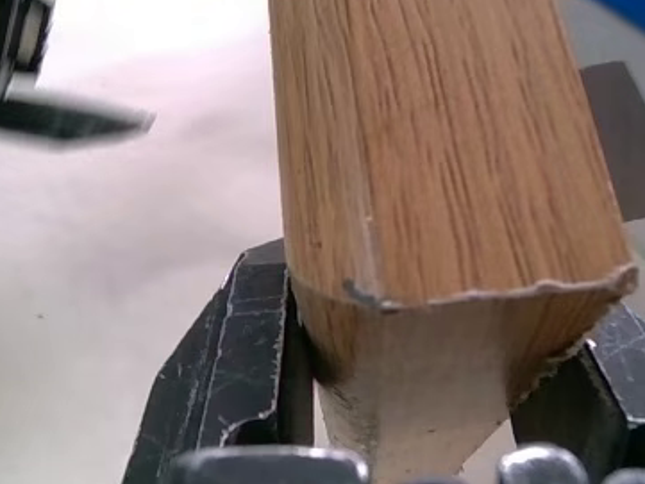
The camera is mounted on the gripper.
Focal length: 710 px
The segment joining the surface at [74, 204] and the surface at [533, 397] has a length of 28 centimetres.
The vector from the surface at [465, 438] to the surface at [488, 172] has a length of 5 centimetres.
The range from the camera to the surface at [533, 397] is 8 centimetres.
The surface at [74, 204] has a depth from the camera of 32 centimetres.
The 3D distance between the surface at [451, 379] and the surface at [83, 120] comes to 24 centimetres.
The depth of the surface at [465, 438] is 9 centimetres.
